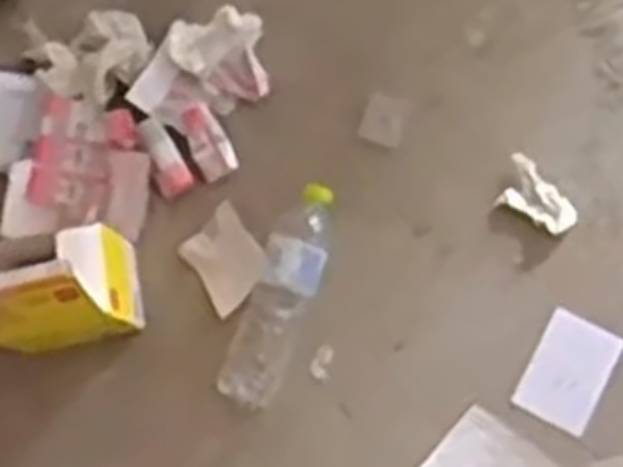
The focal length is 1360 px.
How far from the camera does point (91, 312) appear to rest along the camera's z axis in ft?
4.610

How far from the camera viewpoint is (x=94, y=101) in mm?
1539

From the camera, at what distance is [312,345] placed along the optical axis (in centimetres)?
149.6

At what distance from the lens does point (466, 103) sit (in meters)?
1.544

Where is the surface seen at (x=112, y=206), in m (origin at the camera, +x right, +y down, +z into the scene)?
(-0.219, -0.031, 1.542)

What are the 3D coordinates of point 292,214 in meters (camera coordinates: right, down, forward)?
(-0.020, -0.021, 1.515)

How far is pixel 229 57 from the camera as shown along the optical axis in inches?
61.64

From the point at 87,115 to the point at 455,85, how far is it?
0.414 m

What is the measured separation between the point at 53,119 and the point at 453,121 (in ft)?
1.467

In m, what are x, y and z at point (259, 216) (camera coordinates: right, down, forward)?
(-0.057, -0.019, 1.526)

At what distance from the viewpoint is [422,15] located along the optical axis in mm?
1576

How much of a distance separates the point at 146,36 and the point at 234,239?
26.7 cm

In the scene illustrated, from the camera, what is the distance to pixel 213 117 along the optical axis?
1.556m

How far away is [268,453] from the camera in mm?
1496

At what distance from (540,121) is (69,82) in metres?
0.528

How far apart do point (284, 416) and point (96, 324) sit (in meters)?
0.224

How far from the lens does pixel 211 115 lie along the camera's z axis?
1.555 meters

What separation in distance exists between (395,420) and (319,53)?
43.1 cm
